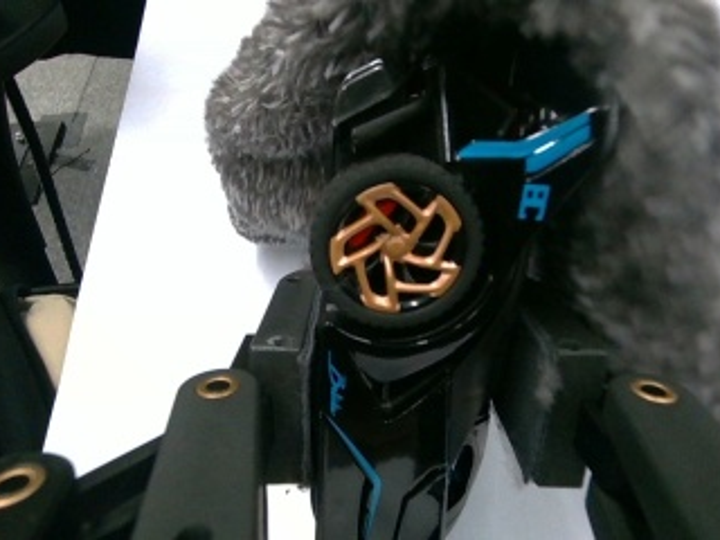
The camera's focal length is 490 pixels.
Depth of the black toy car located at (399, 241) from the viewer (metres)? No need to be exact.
I'd say 0.07 metres.
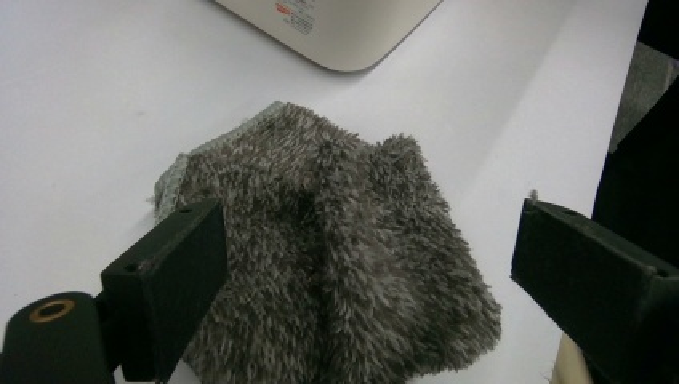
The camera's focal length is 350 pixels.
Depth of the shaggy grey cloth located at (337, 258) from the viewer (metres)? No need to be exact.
I'd say 0.11 metres.
